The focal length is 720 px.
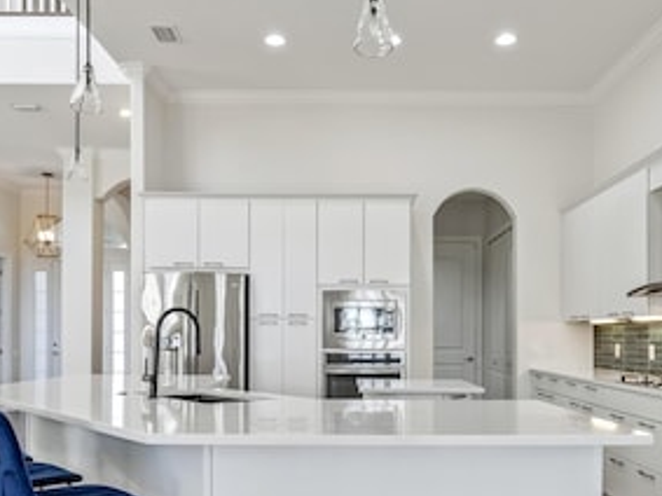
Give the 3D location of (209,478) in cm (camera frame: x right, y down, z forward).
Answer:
(-39, 75, 234)

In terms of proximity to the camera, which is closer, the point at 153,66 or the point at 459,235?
the point at 153,66

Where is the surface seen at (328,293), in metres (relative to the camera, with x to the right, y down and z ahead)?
(0.00, 0.37, 5.60)

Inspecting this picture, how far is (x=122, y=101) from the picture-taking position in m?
6.65

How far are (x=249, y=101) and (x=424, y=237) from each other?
1857mm

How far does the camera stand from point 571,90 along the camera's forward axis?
6.00 meters

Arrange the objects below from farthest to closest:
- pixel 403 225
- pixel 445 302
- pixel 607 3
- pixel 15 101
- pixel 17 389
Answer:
pixel 445 302 > pixel 15 101 > pixel 403 225 > pixel 607 3 > pixel 17 389

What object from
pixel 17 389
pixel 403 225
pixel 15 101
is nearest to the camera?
pixel 17 389

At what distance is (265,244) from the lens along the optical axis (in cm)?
566

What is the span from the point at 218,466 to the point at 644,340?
3.80m

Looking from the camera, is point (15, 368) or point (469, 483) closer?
point (469, 483)

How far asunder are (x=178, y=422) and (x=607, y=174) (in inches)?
174

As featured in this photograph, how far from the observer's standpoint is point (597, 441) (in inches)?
80.1

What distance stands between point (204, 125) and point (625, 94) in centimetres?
342

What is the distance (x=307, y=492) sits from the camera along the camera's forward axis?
232 centimetres

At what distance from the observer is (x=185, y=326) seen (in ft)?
18.0

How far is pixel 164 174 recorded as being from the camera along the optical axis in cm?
628

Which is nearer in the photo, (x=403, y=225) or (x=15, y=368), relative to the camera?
(x=403, y=225)

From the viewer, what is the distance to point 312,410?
8.93ft

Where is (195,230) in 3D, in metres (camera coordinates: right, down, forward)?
(-1.01, -0.11, 5.72)

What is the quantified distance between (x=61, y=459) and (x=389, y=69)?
3.68 meters

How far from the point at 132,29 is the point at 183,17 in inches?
17.3

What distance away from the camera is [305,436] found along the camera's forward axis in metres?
2.13
